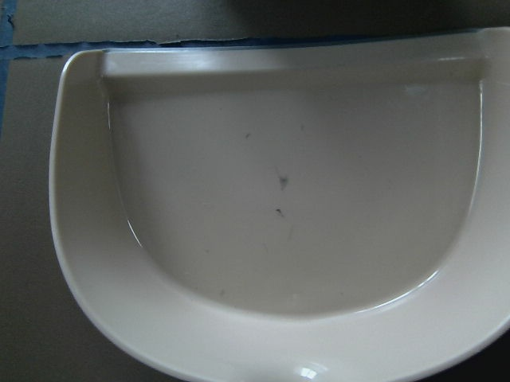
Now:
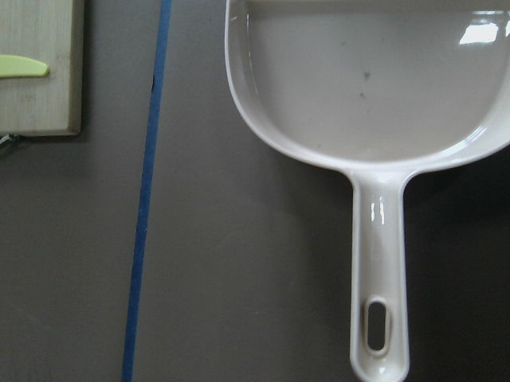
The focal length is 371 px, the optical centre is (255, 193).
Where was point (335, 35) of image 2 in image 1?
[235, 125]
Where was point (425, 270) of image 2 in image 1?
out of view
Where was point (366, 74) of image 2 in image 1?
[283, 179]
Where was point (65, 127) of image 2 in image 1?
out of view
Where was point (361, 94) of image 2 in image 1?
[278, 209]
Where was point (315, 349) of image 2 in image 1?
out of view
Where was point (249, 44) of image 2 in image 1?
[111, 141]
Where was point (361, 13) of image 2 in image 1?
[269, 92]
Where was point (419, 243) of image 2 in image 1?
out of view
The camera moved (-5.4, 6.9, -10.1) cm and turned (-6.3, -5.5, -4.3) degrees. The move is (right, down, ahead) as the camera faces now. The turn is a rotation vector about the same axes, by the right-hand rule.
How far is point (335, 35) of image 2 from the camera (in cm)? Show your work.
Same point in image 1: (235, 125)
Lens distortion: small
Without the rotation = (235, 125) rotated by (6.3, 5.5, 4.3) degrees = (277, 82)
Parallax in x = 277 - 335 = -58 px
Pixels from centre = 277 - 255 = 22 px
Depth = (focal length × move right - pixels from centre × move ahead) / parallax = (371 × (-5.4) - 22 × (-10.1)) / (-58) = (-2003.4 - (-222.2)) / (-58) = -1781.2 / (-58) = 30.7 cm
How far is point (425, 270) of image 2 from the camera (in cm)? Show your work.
Same point in image 1: out of view, so can't triangulate
Depth by eye ≈ 28.8 cm
